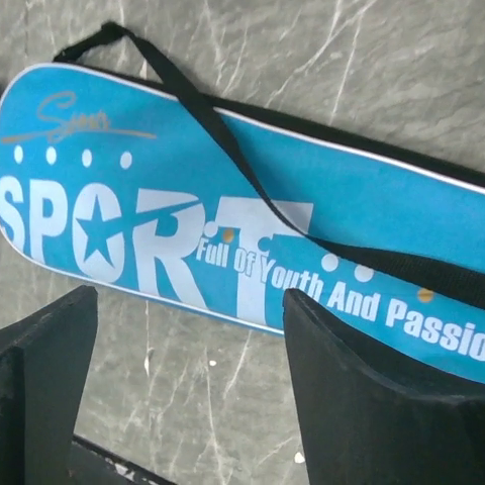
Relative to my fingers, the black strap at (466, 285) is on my right.
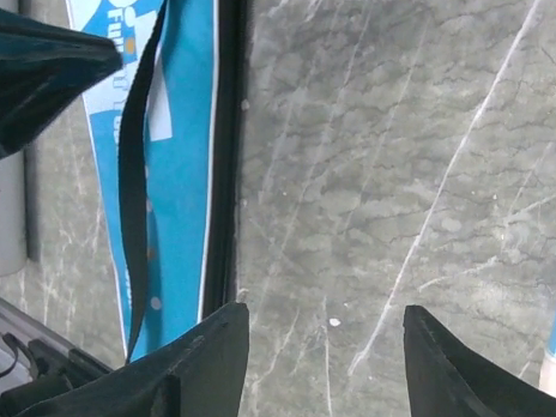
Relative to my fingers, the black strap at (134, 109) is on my left.
